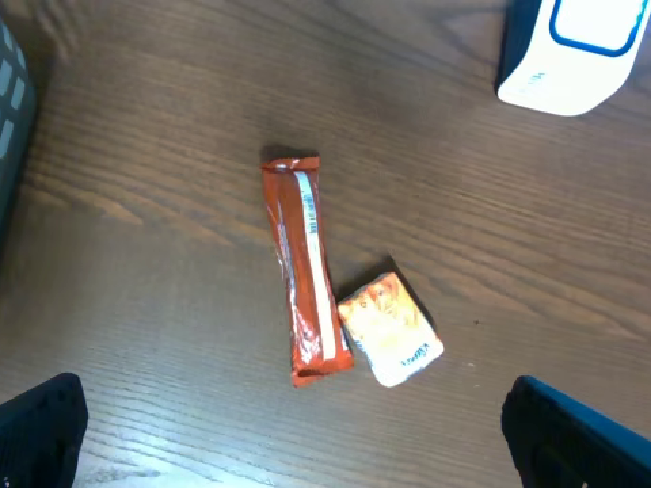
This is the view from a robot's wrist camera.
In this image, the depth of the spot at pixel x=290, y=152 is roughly 37.4 cm.
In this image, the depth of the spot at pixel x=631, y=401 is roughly 40.2 cm.
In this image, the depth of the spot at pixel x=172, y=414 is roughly 33.2 cm.
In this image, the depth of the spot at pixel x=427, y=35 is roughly 41.1 cm.
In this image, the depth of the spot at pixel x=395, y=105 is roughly 39.7 cm.
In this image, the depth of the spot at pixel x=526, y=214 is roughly 40.7 cm.
